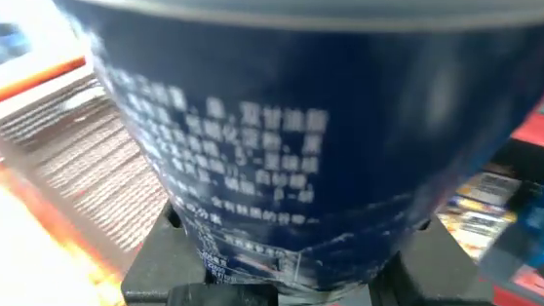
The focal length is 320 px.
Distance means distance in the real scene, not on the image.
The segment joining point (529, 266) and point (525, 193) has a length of 147 millimetres.
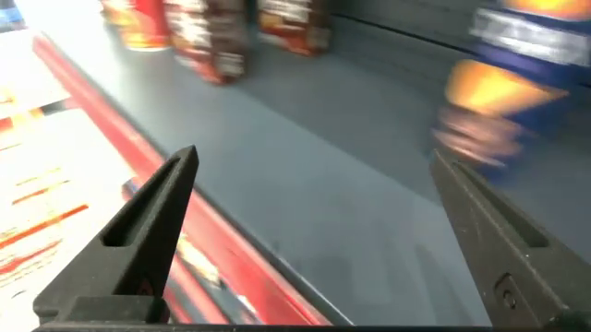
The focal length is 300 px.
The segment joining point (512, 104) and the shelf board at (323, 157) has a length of 157 millimetres.
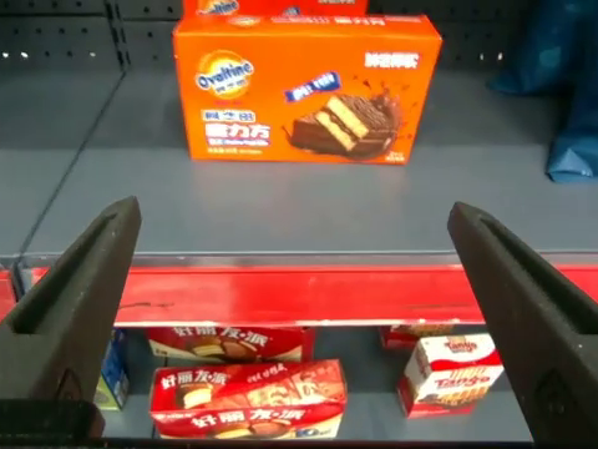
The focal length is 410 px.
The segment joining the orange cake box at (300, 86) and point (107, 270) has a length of 232 millimetres.
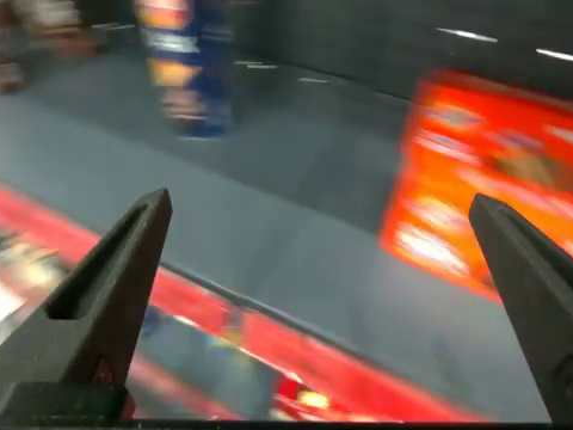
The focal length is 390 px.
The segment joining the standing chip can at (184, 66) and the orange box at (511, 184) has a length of 339 millimetres.
